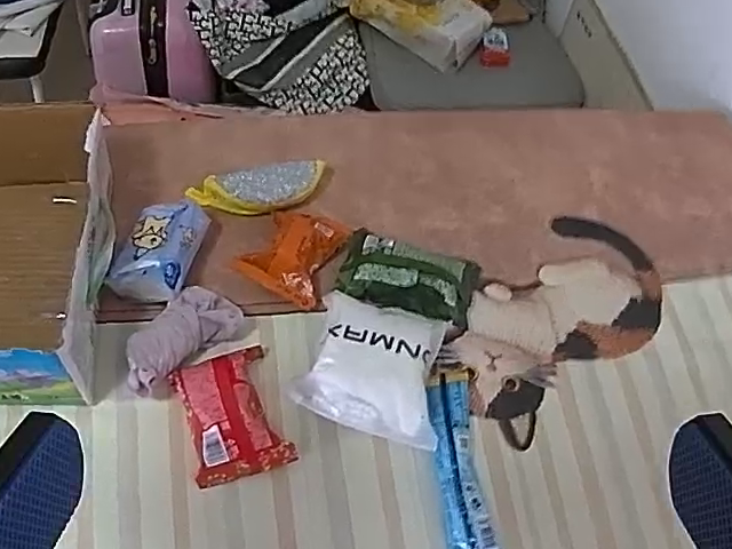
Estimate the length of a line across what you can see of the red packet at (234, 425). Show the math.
Physical size: about 9.9 cm
Opposite edges: (214, 358), (249, 475)
Size in pixels = sqrt((249 - 214)^2 + (475 - 358)^2) = 122 px
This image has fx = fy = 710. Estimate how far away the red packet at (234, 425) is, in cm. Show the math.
Distance from the camera = focal length * physical size / size in pixels = 710 * 9.9 / 122 = 57.6 cm
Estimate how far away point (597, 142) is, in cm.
81.6
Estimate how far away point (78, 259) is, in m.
0.514
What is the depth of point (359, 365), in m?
0.555
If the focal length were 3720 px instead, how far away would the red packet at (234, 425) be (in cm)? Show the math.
Distance from the camera = focal length * physical size / size in pixels = 3720 * 9.9 / 122 = 301.9 cm
